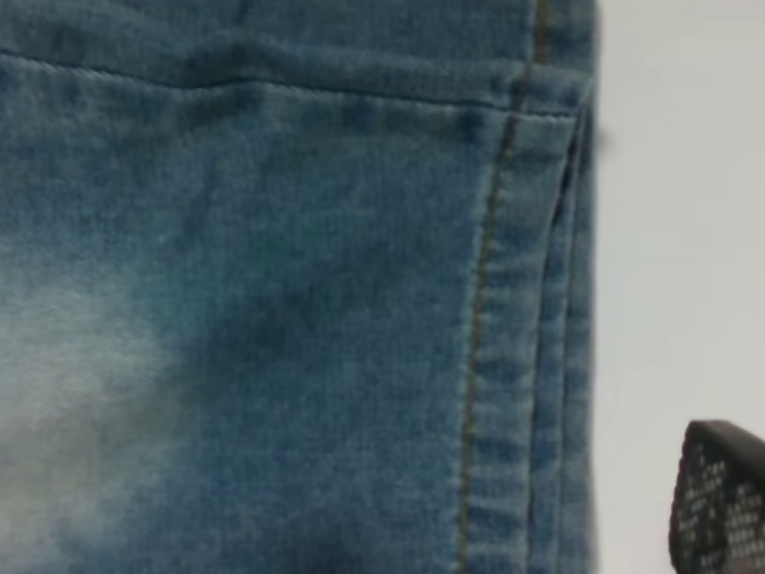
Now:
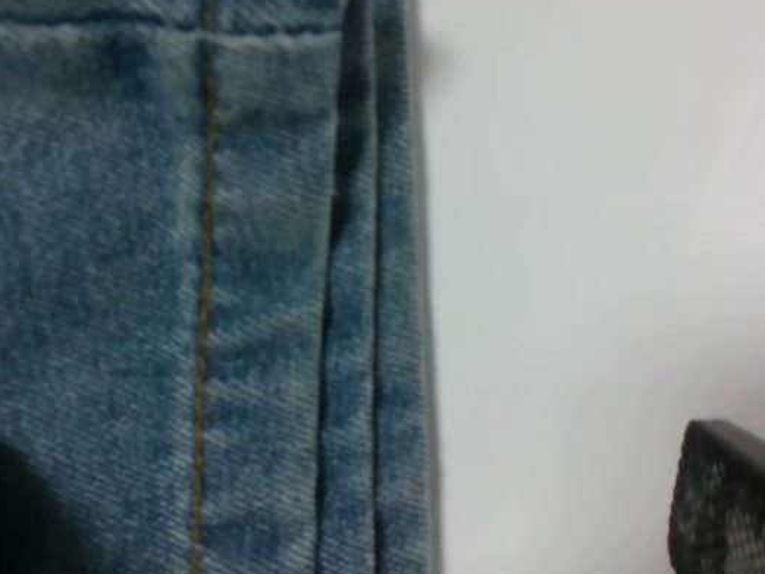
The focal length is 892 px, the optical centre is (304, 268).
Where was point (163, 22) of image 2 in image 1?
[494, 107]
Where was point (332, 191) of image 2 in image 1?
[557, 196]
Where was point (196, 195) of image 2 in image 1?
[488, 192]
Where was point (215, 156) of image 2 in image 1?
[501, 173]
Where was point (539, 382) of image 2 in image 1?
[654, 317]
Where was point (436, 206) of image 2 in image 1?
[602, 215]
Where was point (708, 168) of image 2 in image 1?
[753, 209]
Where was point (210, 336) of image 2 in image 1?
[488, 264]
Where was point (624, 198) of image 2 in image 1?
[706, 221]
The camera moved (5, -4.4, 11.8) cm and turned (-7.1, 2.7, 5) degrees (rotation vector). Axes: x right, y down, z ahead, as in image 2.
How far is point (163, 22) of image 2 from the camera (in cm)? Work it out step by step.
Same point in image 1: (494, 107)
Lens distortion: small
With the camera's turn undone = (494, 107) rotated by (7.1, -2.7, -5) degrees = (436, -23)
Disparity in x = 436 - 163 = 273 px
Pixels from centre = 436 - 304 = 132 px
Depth = (focal length * move right - pixels from centre * move ahead) / disparity = (892 * 5 - 132 * 11.8) / 273 = (4460 - 1557.6) / 273 = 2902.4 / 273 = 10.6 cm
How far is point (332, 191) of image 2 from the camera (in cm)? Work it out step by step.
Same point in image 1: (557, 196)
Lens distortion: small
With the camera's turn undone = (557, 196) rotated by (7.1, -2.7, -5) degrees = (504, 64)
Disparity in x = 504 - 332 = 172 px
Pixels from centre = 504 - 304 = 200 px
Depth = (focal length * move right - pixels from centre * move ahead) / disparity = (892 * 5 - 200 * 11.8) / 172 = (4460 - 2360) / 172 = 2100 / 172 = 12.2 cm
